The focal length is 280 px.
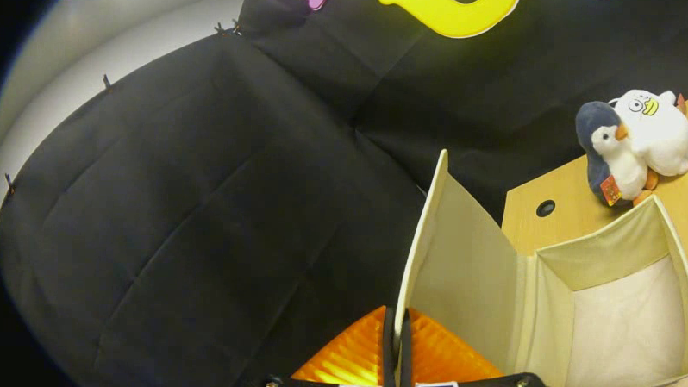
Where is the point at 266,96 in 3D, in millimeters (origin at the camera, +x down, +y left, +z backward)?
(-388, 284, -922)

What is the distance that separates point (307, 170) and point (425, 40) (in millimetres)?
552

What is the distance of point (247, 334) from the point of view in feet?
2.135

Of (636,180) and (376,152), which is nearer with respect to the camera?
(636,180)

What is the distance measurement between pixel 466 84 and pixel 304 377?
76.5cm

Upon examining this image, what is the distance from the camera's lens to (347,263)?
0.816 metres

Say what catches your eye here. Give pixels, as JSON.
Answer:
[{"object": "cream fabric storage box", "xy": [686, 290]}]

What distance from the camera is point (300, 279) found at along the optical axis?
0.759m

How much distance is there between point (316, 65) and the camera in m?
0.886

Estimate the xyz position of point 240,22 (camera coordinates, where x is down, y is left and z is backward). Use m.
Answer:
(-0.801, 0.473, -0.918)

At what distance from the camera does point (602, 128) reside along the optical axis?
294 mm

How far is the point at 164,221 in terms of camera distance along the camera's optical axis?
68.7 cm

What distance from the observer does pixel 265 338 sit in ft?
2.173

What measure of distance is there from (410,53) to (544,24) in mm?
368

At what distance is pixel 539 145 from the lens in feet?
2.058

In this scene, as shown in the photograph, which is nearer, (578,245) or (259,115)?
(578,245)

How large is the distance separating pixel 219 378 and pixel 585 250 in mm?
891

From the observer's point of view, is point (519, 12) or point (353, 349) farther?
point (519, 12)
